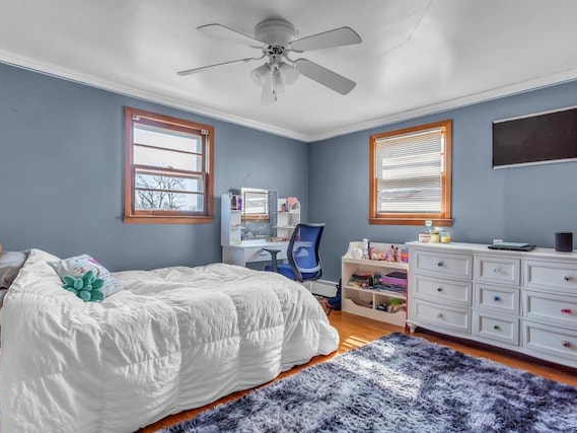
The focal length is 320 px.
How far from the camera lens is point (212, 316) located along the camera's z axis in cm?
193

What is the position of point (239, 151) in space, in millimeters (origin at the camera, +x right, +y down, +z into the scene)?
(-621, -828, 4099)

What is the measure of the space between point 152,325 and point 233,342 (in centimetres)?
53

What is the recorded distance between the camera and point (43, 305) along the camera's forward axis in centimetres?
144

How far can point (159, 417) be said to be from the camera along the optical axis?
1.72 m

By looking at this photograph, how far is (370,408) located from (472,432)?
1.69ft

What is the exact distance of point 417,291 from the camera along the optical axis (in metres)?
3.18

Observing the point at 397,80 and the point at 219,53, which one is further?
the point at 397,80

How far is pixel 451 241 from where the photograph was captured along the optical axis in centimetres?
346

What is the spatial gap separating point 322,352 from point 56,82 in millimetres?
3184

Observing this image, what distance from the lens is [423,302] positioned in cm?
313

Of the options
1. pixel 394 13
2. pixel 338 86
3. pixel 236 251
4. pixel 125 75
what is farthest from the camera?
pixel 236 251

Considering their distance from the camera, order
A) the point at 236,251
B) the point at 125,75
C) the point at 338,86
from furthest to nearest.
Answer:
the point at 236,251 → the point at 125,75 → the point at 338,86

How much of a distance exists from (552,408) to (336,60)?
270 cm

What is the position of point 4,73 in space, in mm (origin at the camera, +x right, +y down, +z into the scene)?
(-2231, -1124, 2506)

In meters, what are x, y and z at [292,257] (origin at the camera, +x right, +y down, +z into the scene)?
(0.04, 0.41, 3.29)

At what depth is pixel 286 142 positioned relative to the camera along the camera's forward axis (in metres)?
4.68

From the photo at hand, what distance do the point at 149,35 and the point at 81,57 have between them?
749 mm

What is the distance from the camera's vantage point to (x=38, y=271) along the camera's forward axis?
5.95 ft

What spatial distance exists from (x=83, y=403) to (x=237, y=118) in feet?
10.8

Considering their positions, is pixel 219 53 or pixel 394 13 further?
pixel 219 53

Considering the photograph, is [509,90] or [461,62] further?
[509,90]

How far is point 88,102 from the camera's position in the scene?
291 cm
